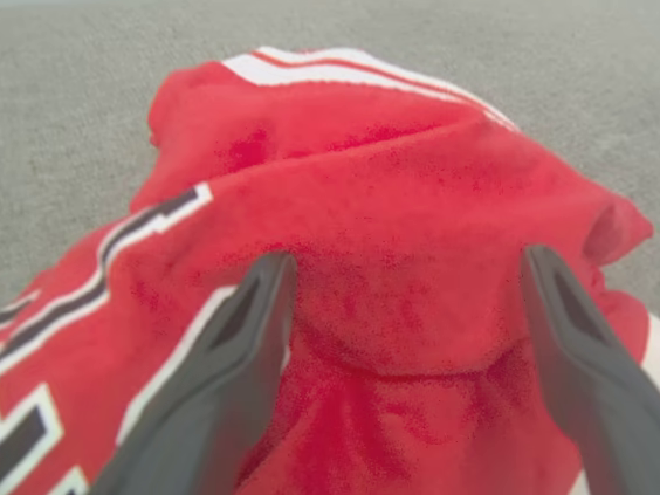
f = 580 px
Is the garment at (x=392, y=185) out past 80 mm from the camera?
yes
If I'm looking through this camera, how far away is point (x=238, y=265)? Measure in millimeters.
113 mm
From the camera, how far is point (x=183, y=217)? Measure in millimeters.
113 mm
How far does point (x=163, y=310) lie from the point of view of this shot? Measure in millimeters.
114 mm
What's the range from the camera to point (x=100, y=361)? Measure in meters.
0.111 m
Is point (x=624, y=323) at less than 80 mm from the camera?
no
